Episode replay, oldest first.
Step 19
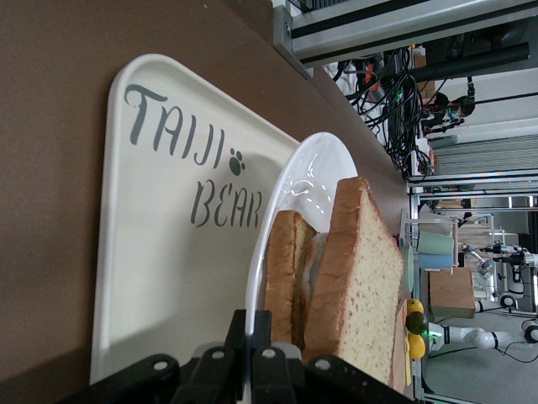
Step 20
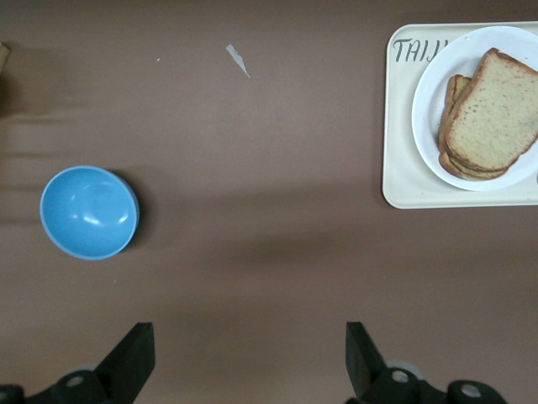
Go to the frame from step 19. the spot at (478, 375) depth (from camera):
215.0 centimeters.
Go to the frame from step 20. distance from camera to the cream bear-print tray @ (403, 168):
50.1 centimeters.
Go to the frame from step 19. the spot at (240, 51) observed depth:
25.2 centimeters.
